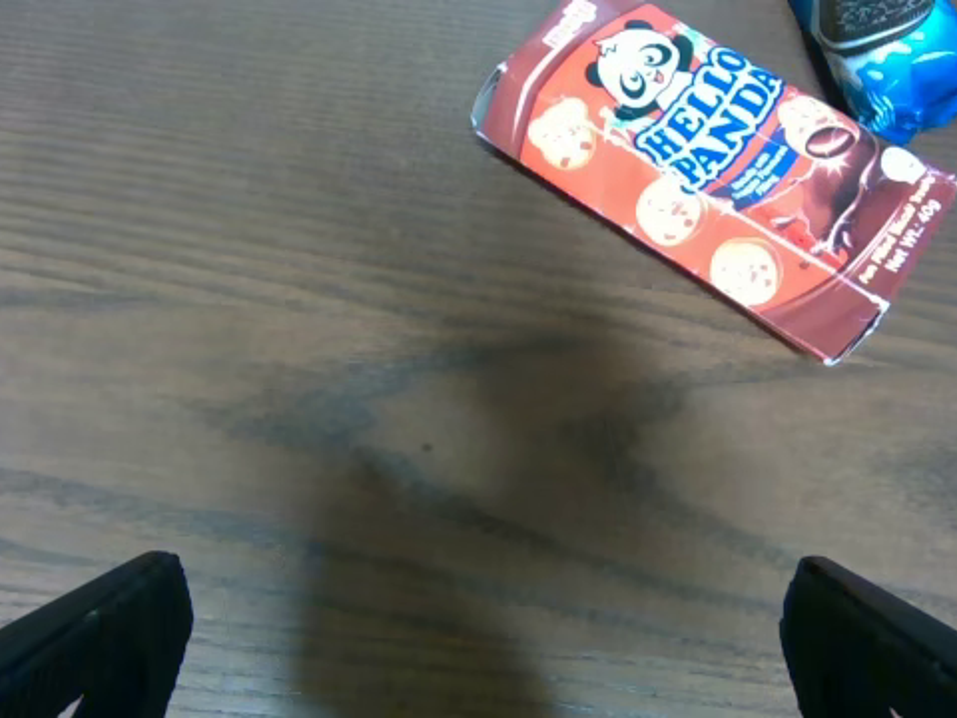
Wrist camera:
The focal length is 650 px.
- Please report the left/right offset of the blue Oreo packet from the gripper. Tell me briefly.
- Something like 0.152 meters right.
- Are the gripper fingertips closer than 0.08 meters to the Hello Panda box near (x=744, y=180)?
- No
- Estimate the distance between the camera and the blue Oreo packet. Tell me briefly.
- It's roughly 0.223 meters from the lens.
- Tell me whether the blue Oreo packet is above or below the gripper axis in the wrist view, and how far. Tell me briefly.
- A correction of 0.065 meters up.
